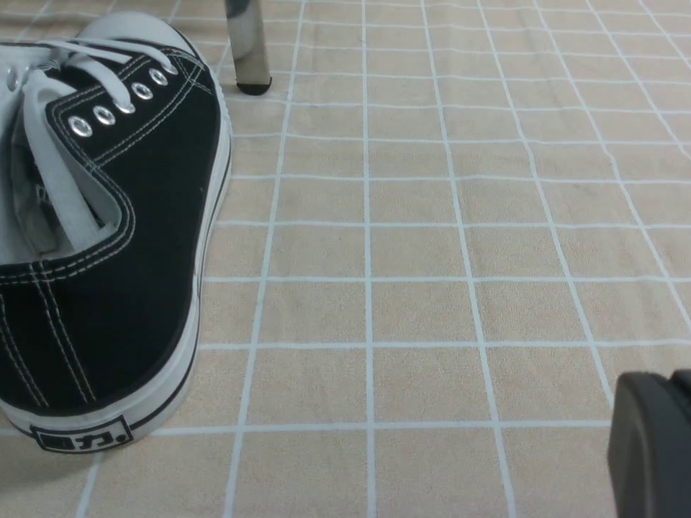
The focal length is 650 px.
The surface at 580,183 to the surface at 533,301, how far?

about 103 mm

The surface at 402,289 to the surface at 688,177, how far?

about 198 mm

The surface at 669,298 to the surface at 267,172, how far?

about 219 mm

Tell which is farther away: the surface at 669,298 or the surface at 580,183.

the surface at 580,183

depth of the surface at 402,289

about 303 mm

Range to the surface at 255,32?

about 403 mm

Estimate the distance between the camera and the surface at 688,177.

about 371 mm

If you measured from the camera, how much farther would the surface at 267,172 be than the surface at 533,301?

about 72 mm

